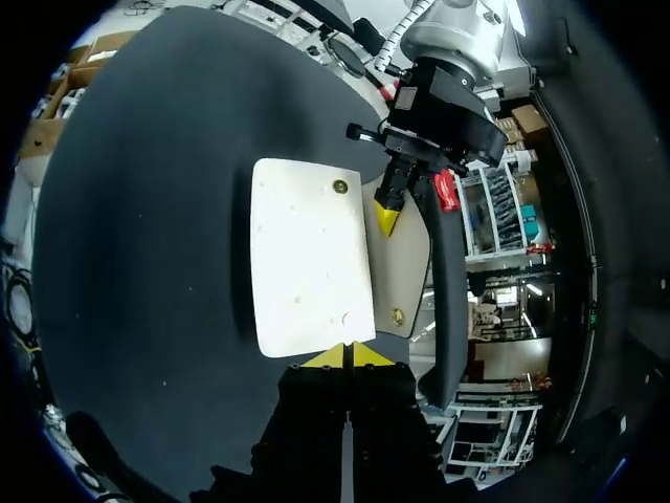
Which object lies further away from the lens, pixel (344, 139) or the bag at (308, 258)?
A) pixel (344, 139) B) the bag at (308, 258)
A
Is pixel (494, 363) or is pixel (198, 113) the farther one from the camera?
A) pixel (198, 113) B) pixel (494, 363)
B
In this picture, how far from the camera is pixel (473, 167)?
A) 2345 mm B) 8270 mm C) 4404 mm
A
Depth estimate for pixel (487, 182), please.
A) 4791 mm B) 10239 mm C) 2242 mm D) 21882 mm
C
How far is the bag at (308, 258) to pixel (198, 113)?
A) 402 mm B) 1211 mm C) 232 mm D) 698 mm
C
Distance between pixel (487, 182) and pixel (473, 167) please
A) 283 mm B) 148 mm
A
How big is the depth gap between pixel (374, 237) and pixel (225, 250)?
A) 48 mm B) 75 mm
A
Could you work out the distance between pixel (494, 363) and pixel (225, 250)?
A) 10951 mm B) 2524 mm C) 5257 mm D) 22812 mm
C
